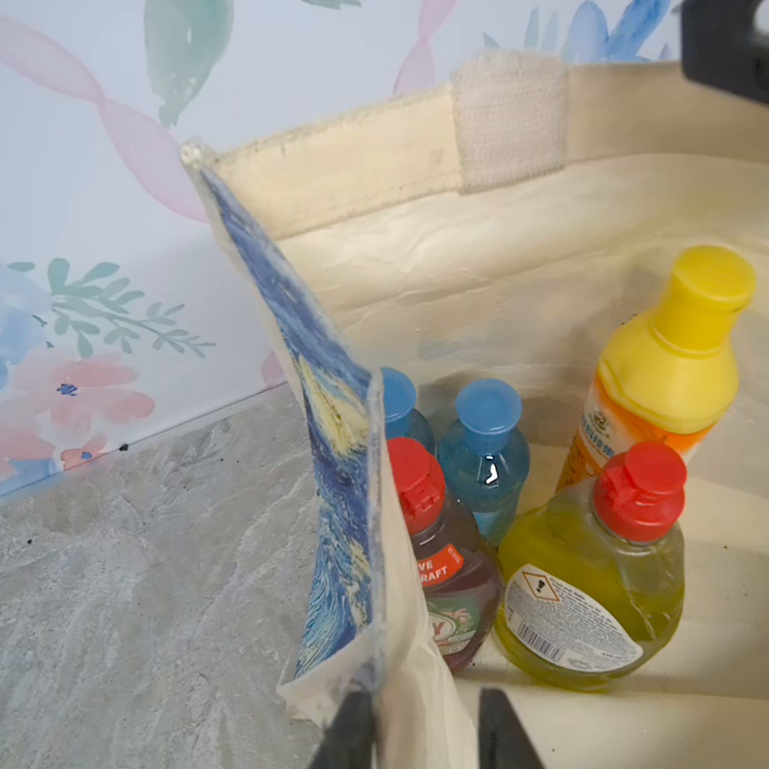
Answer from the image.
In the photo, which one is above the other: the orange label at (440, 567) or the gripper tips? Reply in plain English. The orange label at (440, 567) appears above the gripper tips in the photo.
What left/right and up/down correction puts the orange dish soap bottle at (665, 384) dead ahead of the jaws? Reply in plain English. To point right at the orange dish soap bottle at (665, 384), I need to shift 9.5 centimeters right and 0.7 centimeters up.
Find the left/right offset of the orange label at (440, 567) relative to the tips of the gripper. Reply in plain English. The TCP must translate sideways to align with the orange label at (440, 567), by 0.5 centimeters right.
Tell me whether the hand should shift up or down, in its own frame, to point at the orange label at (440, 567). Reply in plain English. To aim directly at the orange label at (440, 567), the end effector must shift, in its own frame, down.
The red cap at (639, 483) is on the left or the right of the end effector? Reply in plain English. Aligning the TCP with the red cap at (639, 483) requires a shift to the right.
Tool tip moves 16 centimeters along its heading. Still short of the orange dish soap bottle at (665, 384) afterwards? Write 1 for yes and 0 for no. 0
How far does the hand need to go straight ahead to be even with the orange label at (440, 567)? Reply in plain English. To be level with the orange label at (440, 567), the gripper must still advance 9.8 centimeters.
